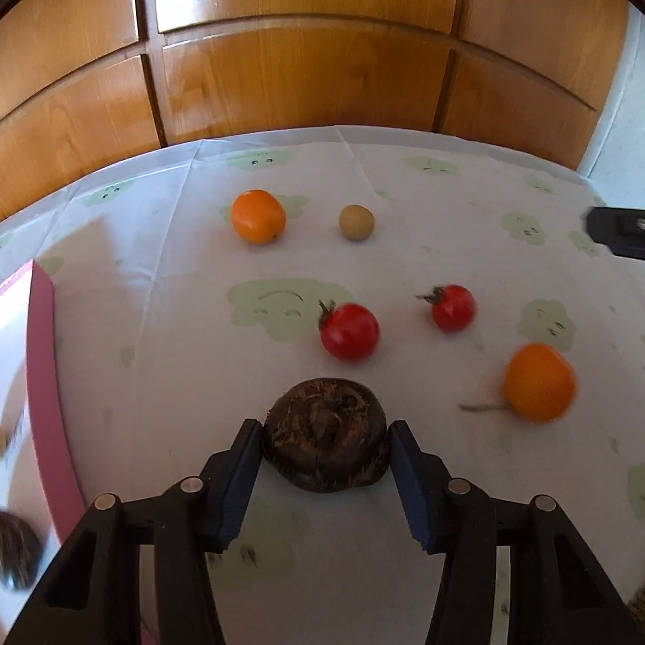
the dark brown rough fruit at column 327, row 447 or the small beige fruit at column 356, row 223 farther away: the small beige fruit
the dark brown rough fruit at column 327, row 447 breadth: 4.7 cm
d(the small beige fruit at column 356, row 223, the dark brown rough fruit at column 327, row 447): 14.7 cm
